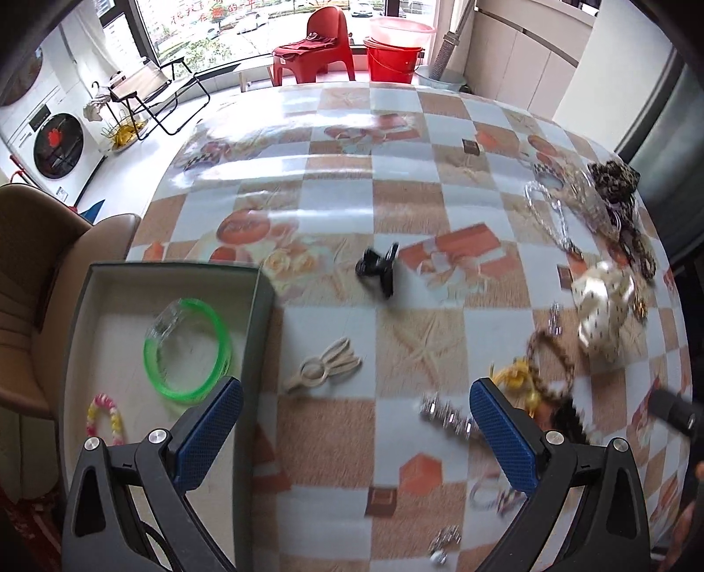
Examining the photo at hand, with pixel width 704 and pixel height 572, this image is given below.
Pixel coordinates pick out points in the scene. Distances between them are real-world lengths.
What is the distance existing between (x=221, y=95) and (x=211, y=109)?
1.702 metres

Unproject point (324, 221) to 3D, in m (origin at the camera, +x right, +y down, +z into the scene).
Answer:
(-0.026, -0.067, 0.220)

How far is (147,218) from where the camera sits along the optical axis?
23.0cm

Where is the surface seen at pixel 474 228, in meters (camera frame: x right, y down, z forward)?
(0.106, -0.065, 0.218)

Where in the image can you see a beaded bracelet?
(106, 418)

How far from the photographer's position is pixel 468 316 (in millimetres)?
190

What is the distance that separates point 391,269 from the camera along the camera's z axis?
20.4 centimetres

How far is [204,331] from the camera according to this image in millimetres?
182

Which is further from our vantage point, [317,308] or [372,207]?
[372,207]

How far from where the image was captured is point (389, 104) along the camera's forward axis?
0.912ft

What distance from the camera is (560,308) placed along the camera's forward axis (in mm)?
191

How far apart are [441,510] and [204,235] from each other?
0.297 metres

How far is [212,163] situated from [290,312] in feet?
0.702

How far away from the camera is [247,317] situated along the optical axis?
18.6 centimetres

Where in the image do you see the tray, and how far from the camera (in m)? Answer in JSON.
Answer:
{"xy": [260, 317], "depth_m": 0.169}

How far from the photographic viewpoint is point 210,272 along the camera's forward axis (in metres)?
0.173

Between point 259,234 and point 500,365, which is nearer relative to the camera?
point 500,365

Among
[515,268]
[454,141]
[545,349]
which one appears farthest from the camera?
[454,141]

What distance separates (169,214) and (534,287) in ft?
1.195

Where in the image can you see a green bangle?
[189,352]
